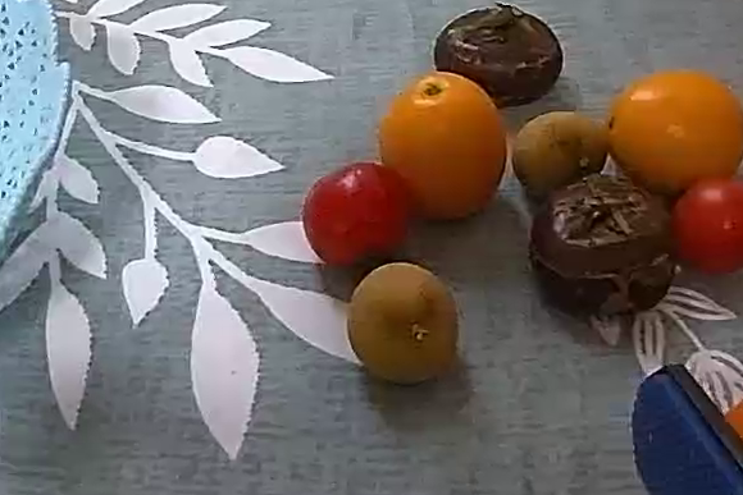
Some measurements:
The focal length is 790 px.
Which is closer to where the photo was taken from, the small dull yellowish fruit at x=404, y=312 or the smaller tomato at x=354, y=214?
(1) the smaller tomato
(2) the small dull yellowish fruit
(2) the small dull yellowish fruit
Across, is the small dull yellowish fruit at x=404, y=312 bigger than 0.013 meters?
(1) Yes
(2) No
(1) Yes
